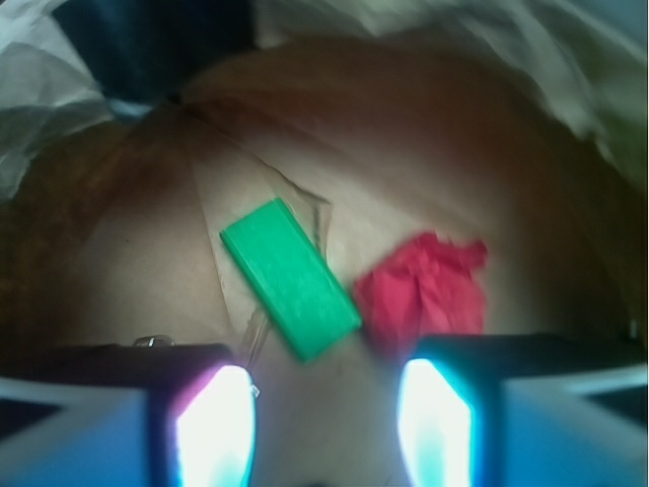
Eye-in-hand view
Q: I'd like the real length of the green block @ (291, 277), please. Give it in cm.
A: I'd say 6.4 centimetres.
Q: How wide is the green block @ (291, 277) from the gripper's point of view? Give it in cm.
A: Just about 3.2 centimetres.
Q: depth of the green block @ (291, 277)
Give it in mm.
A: Depth: 138 millimetres.
